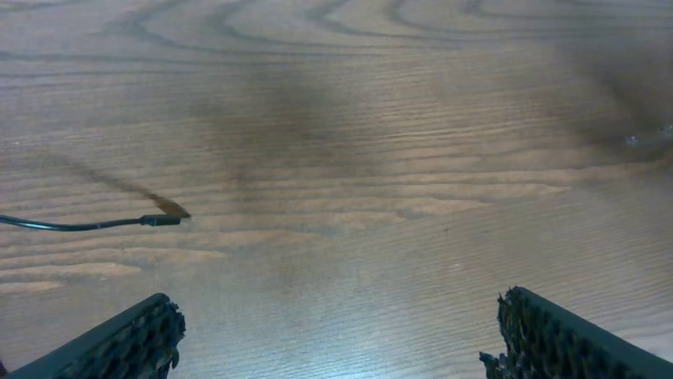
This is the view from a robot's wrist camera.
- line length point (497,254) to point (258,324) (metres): 0.245
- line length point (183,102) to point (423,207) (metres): 0.264
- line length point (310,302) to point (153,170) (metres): 0.192
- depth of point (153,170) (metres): 0.319
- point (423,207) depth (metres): 0.351
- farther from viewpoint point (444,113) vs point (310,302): point (444,113)
